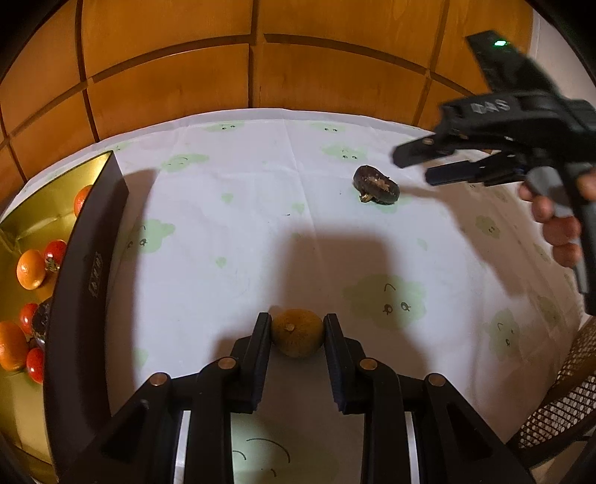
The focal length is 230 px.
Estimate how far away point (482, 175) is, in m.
0.145
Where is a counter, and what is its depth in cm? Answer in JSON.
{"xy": [261, 223], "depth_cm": 17.9}
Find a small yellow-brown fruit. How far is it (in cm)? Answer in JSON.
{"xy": [296, 337], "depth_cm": 10.5}
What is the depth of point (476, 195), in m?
0.281
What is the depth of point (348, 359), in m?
0.081
